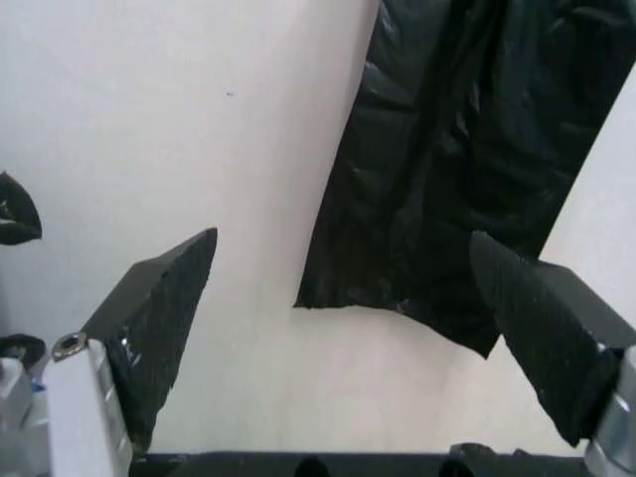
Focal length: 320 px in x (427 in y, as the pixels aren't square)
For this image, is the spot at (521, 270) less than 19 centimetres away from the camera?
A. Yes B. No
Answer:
A.
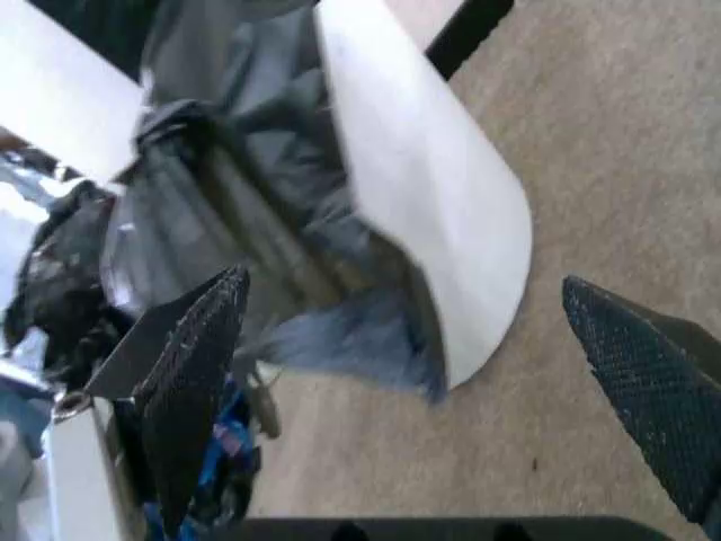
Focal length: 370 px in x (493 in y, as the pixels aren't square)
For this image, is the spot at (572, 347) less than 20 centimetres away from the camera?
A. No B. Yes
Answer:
A.
